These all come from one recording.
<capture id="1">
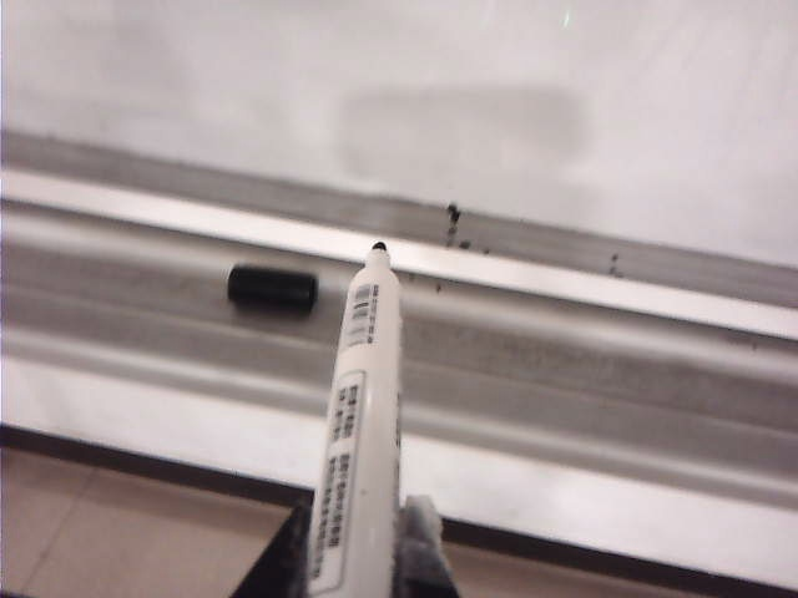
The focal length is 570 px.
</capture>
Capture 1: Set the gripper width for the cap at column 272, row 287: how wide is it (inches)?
0.7
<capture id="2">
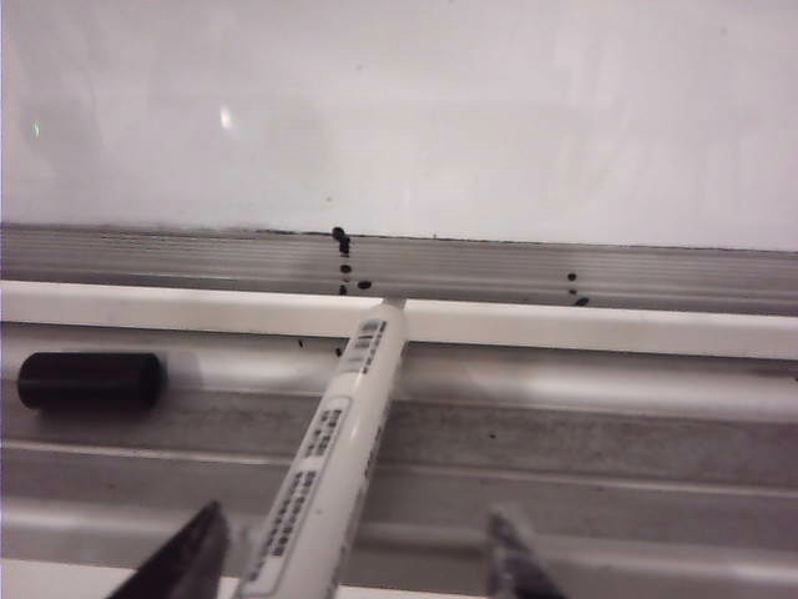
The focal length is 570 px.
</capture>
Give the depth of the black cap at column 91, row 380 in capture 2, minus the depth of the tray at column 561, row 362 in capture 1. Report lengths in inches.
-2.7
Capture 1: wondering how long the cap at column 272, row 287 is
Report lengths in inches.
1.3
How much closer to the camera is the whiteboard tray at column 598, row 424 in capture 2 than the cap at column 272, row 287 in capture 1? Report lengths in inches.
2.8
